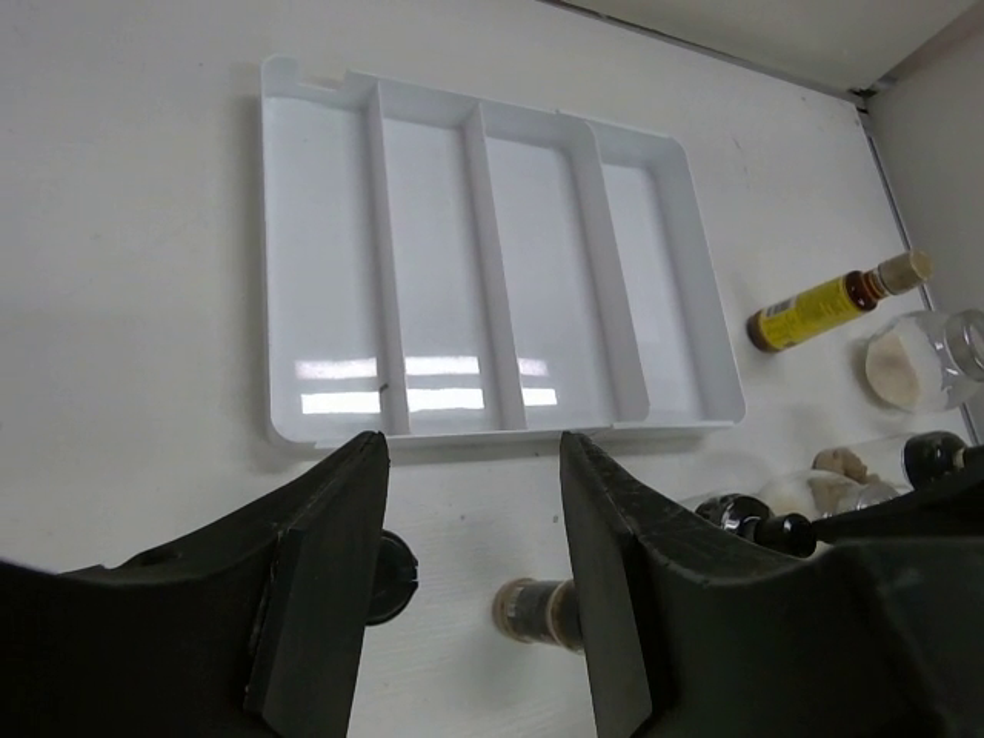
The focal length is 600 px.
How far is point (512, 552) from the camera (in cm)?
40.4
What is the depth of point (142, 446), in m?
0.329
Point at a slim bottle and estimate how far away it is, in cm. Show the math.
Location: (780, 326)
Opposite edges: (831, 280), (849, 320)
Apparent size = sqrt((849 - 831)**2 + (320 - 280)**2) = 44 px
Actual size ~ 3.6 cm
Depth = focal length * actual size / apparent size = 600 * 3.6 / 44 = 49.1 cm
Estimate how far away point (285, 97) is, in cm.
42.7
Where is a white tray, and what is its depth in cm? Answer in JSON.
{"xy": [489, 272], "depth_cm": 45.1}
